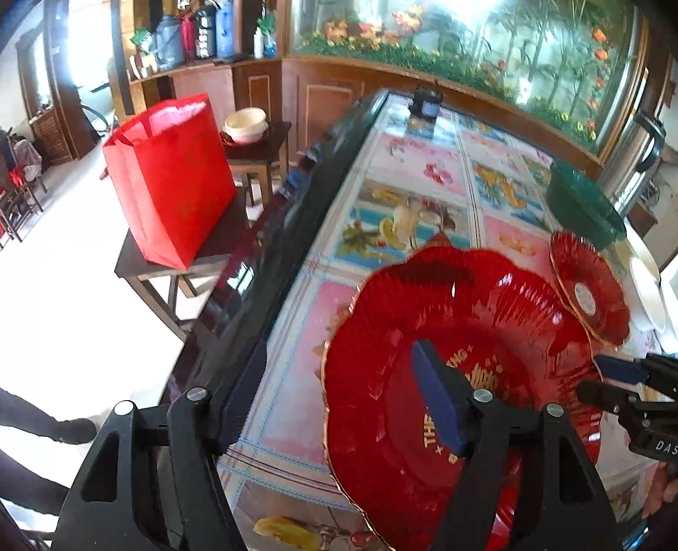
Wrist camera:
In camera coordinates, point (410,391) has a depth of 15.4 centimeters.
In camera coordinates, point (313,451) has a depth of 13.0 centimeters.
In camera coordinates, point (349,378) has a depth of 13.2 centimeters.
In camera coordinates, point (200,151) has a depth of 40.5 centimeters.
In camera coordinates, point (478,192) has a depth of 30.5 centimeters.
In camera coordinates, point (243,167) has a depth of 79.8 centimeters.
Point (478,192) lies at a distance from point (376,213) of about 16.1 centimeters.
